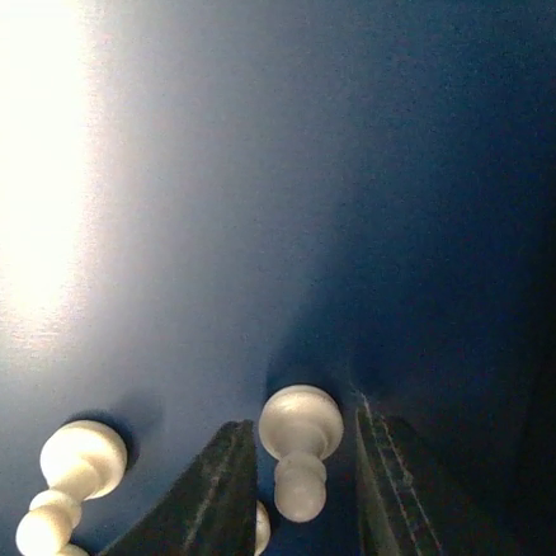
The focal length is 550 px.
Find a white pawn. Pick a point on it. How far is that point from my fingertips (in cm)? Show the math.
Where the fingertips would meet: at (318, 450), depth: about 9.5 cm
White pawn: at (302, 429), depth: about 9.7 cm
Ahead = object depth - fingertip depth = 9.7 - 9.5 = 0.2 cm
Right of the fingertips: about -0.3 cm
Down from the fingertips: about -0.3 cm
Distance = sqrt(ahead^2 + right^2 + down^2) = sqrt(0.2^2 + (-0.3)^2 + (-0.3)^2) = 0.5 cm
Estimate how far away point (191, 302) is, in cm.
9.8
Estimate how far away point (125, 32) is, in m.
0.084
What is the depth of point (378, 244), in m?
0.095
